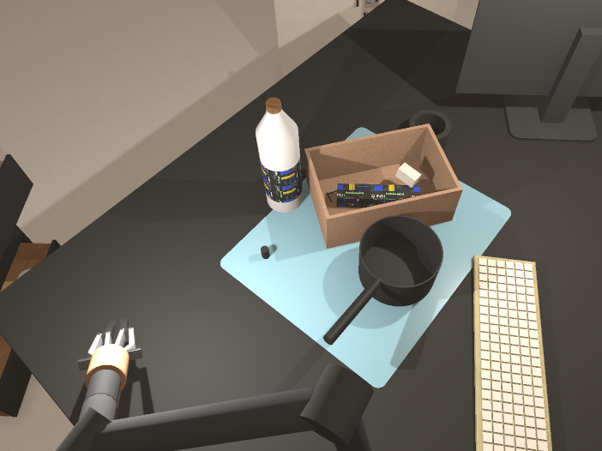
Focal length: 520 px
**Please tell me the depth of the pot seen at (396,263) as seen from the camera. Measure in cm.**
~114.2 centimetres

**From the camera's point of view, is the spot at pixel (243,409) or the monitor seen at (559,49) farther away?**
the monitor seen at (559,49)

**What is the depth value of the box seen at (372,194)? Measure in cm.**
~120.3 centimetres

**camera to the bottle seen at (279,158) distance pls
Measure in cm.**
~107.0 centimetres

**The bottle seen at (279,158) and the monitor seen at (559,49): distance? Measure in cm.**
~70.0 centimetres

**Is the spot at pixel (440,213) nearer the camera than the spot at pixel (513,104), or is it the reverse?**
the spot at pixel (440,213)

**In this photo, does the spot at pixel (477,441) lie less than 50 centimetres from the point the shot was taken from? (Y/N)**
N

